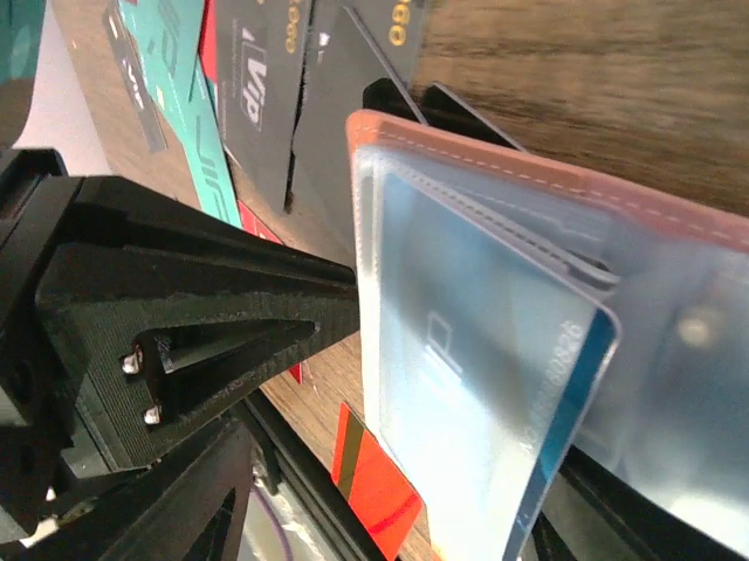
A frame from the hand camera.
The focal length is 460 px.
Gripper pointing at the black card at x=355, y=78 with under 3 cm of offset from its axis? (Y/N) Answer: N
What do the fingertips have to move, sideways, up/down and forward/back, to reach the card holder at x=664, y=421? Answer in cm. Roughly is fine. Answer: right: 5 cm, up: 2 cm, back: 1 cm
Forward distance along the gripper's pointing direction, fingertips to the black card at x=355, y=78? Answer in cm. Roughly is fine. Answer: about 5 cm
